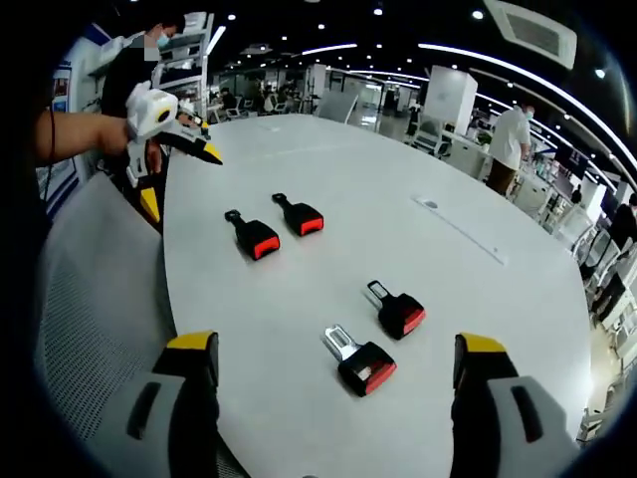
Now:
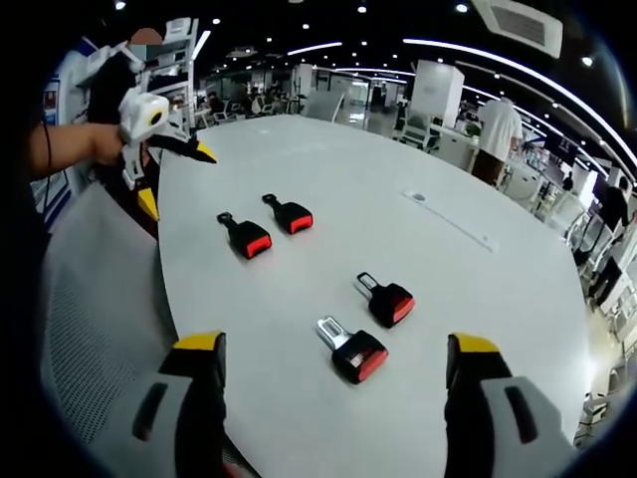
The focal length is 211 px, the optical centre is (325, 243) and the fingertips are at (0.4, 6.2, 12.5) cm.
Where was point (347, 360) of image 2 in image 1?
[355, 372]
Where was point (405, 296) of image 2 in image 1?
[416, 307]
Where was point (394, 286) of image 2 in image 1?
[405, 296]
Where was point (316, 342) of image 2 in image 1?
[322, 351]
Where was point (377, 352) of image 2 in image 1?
[386, 365]
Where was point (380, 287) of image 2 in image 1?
[391, 297]
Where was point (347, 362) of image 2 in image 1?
[354, 375]
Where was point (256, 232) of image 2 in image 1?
[264, 232]
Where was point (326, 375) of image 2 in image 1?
[331, 386]
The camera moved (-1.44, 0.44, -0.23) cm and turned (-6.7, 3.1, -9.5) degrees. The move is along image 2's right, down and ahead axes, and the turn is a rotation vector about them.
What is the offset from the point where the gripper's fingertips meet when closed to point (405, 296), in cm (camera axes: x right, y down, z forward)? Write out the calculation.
Match in image 1: (416, 307)
Lens distortion: too large to triangulate
Depth by eye: about 25.4 cm
Right of the camera: about 10.4 cm
Down from the camera: about 6.9 cm
Offset = (right, down, depth) - fingertips = (10.4, 6.9, 25.4) - (0.4, 6.2, 12.5) = (10.0, 0.7, 12.9) cm
If I closed now, would that point be between the fingertips? no
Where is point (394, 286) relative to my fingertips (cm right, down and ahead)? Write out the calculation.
Match in image 1: (405, 296)
Lens distortion: too large to triangulate
Depth by eye: about 27.0 cm
Right of the camera: about 9.3 cm
Down from the camera: about 5.8 cm
Offset = (right, down, depth) - fingertips = (9.3, 5.8, 27.0) - (0.4, 6.2, 12.5) = (8.9, -0.4, 14.5) cm
If I closed now, would that point be between the fingertips? no
